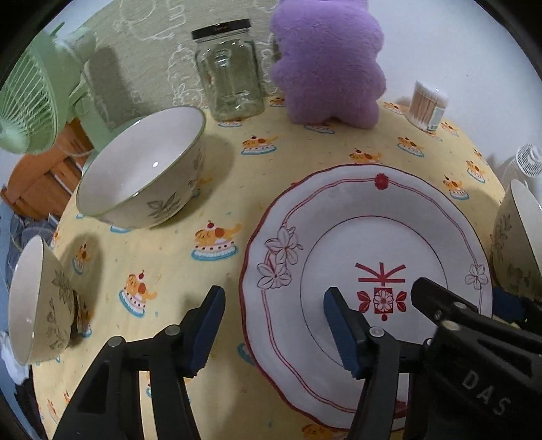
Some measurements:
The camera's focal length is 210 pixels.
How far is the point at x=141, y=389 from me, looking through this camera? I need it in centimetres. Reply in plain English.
The range from the camera to the point at x=141, y=389 is 10.0 cm.

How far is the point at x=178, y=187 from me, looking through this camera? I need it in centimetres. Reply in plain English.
The range from the camera to the point at x=178, y=187 is 12.2 cm.

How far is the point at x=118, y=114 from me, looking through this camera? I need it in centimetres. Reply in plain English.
The range from the camera to the point at x=118, y=114 is 27.3 cm.

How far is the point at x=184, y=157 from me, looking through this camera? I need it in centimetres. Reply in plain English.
The range from the camera to the point at x=184, y=157 is 11.0 cm.

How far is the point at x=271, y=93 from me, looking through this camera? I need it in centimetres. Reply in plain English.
The range from the camera to the point at x=271, y=93 is 26.4 cm.

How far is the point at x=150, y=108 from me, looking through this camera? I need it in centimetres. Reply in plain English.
The range from the camera to the point at x=150, y=108 is 28.1 cm.

